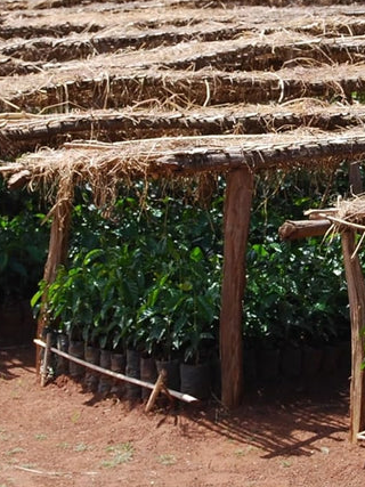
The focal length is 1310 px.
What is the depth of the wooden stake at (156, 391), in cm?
803.1
